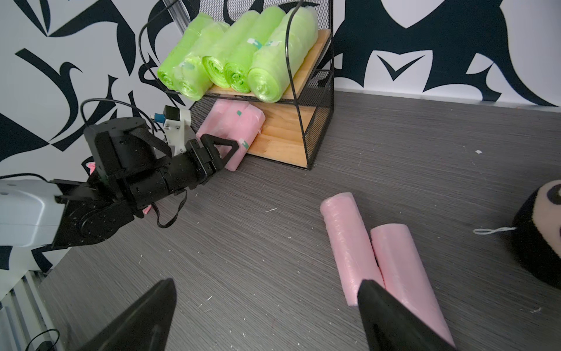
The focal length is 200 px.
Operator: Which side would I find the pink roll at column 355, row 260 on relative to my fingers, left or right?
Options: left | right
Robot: right
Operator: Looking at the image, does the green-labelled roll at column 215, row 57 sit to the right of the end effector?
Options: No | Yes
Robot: No
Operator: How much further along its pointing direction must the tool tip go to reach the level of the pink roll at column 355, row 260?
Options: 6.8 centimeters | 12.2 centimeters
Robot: 12.2 centimeters
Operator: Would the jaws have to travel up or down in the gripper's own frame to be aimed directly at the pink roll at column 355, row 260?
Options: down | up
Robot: down
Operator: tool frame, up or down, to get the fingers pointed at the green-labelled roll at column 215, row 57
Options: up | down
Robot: up
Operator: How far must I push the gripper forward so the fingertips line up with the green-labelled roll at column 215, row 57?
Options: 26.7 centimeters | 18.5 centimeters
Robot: 26.7 centimeters
